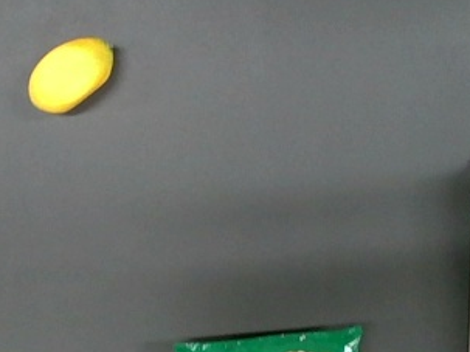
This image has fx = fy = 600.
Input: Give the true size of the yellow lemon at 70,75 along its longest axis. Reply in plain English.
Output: Estimated 8.6 centimetres.
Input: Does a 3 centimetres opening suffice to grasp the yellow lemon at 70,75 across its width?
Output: No
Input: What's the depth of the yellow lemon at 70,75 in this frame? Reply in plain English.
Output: The camera is 51.7 centimetres from the yellow lemon at 70,75.
